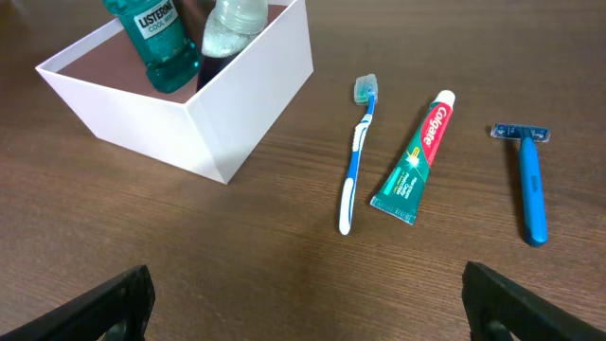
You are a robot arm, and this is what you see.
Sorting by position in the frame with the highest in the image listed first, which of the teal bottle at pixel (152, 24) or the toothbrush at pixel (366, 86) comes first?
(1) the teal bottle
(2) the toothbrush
(1) the teal bottle
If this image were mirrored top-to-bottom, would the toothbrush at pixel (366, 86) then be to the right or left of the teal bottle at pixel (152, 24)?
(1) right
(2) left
(1) right
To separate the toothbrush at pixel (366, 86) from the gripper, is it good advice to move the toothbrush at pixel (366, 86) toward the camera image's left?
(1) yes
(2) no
(2) no
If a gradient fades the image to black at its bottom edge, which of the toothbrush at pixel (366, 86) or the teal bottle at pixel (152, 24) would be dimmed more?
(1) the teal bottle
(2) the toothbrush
(2) the toothbrush
